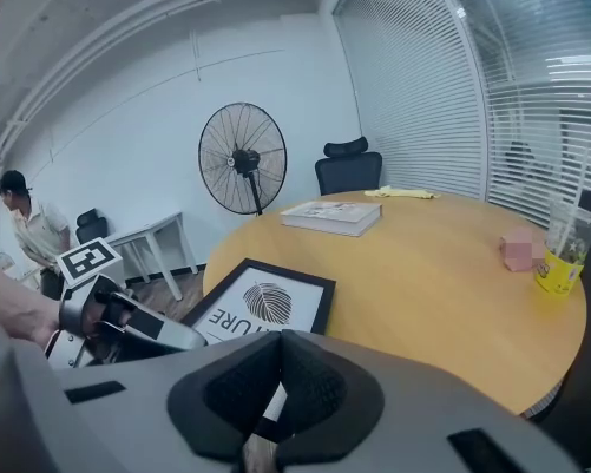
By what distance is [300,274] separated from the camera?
0.850ft

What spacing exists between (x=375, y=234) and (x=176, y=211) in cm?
196.3

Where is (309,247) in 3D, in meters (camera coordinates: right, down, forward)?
(0.032, 0.024, 0.402)

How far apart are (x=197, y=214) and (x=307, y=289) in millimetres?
1851

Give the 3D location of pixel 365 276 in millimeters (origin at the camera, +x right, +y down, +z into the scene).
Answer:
(112, 63, 272)

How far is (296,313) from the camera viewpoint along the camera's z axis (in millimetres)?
205

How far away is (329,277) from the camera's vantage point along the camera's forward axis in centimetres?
28.5

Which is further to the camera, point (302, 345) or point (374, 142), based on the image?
point (374, 142)

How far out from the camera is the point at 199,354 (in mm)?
70

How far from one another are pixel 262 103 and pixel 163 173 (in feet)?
4.030

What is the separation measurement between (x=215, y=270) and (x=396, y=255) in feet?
1.225

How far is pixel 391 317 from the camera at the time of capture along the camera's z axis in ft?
0.623

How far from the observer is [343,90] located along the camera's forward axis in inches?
52.44

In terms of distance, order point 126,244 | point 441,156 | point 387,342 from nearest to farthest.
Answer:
1. point 387,342
2. point 441,156
3. point 126,244

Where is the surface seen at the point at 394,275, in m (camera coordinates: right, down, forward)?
(0.157, 0.060, 0.260)

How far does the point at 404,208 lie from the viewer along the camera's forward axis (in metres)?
0.553

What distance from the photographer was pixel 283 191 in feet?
5.619

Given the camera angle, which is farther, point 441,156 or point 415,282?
point 441,156

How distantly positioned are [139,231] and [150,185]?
70.2 centimetres

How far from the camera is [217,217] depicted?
1.769 meters

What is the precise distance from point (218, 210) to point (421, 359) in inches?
74.61

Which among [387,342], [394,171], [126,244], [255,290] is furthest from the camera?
[126,244]

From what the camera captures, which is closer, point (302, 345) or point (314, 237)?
point (302, 345)
